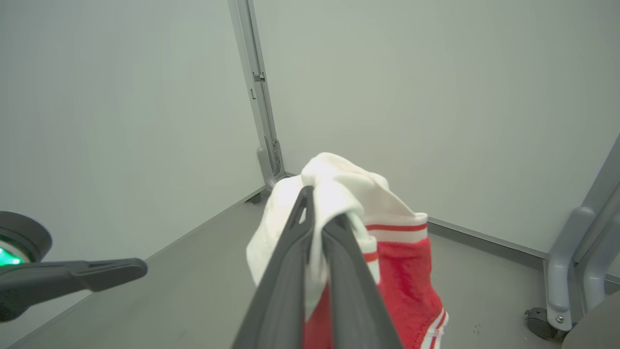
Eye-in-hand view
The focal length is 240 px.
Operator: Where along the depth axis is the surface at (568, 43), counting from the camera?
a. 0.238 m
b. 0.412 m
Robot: b
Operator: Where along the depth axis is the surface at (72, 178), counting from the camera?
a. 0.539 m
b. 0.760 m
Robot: a
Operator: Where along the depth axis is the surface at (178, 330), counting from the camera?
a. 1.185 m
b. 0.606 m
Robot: b
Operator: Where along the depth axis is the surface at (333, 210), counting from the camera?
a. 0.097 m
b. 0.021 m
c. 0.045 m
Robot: a
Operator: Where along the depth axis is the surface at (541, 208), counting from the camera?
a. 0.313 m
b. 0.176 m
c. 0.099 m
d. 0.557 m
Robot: d
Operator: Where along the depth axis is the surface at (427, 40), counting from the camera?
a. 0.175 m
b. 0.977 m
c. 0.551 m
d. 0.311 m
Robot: c
